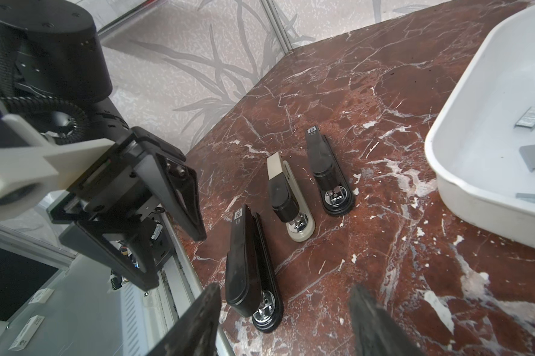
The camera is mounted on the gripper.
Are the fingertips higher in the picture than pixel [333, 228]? No
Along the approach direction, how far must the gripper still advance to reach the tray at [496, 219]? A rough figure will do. 6 cm
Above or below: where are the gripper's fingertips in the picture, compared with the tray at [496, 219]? Below
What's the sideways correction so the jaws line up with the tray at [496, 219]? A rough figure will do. Right 16 cm
